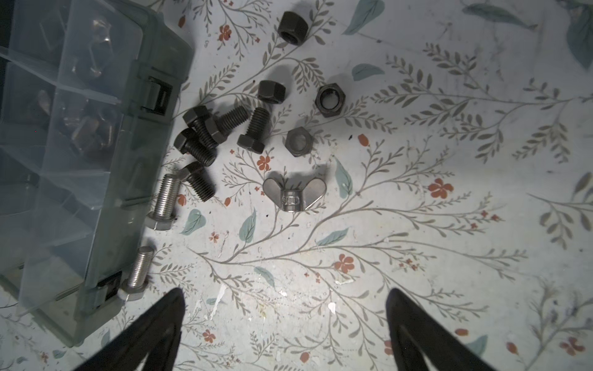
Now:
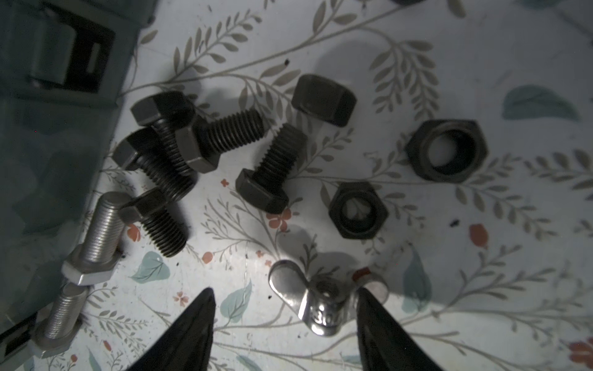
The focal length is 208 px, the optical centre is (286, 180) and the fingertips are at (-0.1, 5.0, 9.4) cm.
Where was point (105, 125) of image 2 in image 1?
[165, 136]
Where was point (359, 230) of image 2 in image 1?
[301, 150]
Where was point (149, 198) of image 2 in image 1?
[192, 164]
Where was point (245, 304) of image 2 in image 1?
[253, 226]
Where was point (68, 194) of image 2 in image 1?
[142, 185]
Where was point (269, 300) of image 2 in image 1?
[267, 217]
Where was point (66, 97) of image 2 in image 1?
[153, 117]
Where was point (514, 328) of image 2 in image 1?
[399, 188]
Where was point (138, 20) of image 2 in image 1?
[181, 78]
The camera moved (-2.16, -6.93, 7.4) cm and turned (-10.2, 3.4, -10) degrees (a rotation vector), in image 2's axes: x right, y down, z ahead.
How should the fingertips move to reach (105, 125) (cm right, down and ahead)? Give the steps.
Match in image 1: (165, 136)
Lens distortion: small
Corrected for the turn = (165, 136) rotated by (10.2, -3.4, 10) degrees = (153, 69)
Disparity in y = 69 − 125 = -56 px
Pixels from centre = 69 − 180 = -111 px
Depth = (focal length × move down − pixels from centre × move ahead) ÷ disparity = (208 × (-6.93) − (-111) × 7.4) ÷ (-56) = (-1441.44 − (-821.4)) ÷ (-56) = -620.04 ÷ (-56) = 11.1 cm
Right of the camera ≈ -9.7 cm
Down from the camera ≈ -2.7 cm
Offset = (right, down, depth) − fingertips = (-9.7, -2.7, 11.1) − (-0.1, 5.0, 9.4) = (-9.6, -7.7, 1.7) cm
Between the fingers? no
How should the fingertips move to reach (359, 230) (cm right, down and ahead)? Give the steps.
Match in image 1: (301, 150)
Lens distortion: small
Corrected for the turn = (301, 150) rotated by (10.2, -3.4, 10) degrees = (298, 113)
Disparity in y = 113 − 230 = -117 px
Pixels from centre = 113 − 180 = -67 px
Depth = (focal length × move down − pixels from centre × move ahead) ÷ disparity = (208 × (-6.93) − (-67) × 7.4) ÷ (-117) = (-1441.44 − (-495.8)) ÷ (-117) = -945.64 ÷ (-117) = 8.1 cm
Right of the camera ≈ 2.9 cm
Down from the camera ≈ 1.8 cm
Offset = (right, down, depth) − fingertips = (2.9, 1.8, 8.1) − (-0.1, 5.0, 9.4) = (3.0, -3.2, -1.3) cm
Between the fingers? no
